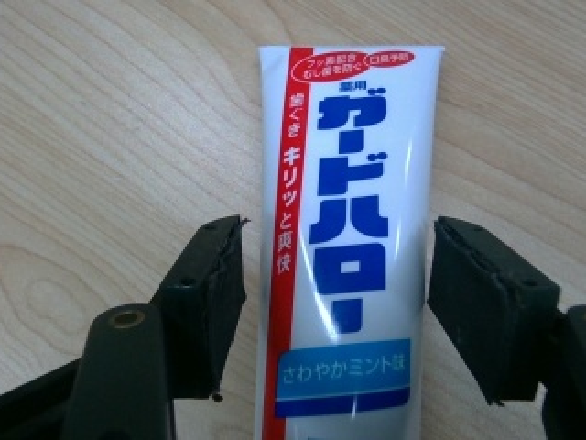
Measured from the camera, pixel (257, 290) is 13 cm away.
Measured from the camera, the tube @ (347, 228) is 10 cm away.
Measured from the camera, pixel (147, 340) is 6 cm away.
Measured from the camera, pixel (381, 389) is 9 cm away.
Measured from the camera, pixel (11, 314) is 13 cm away.
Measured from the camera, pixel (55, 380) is 6 cm away.
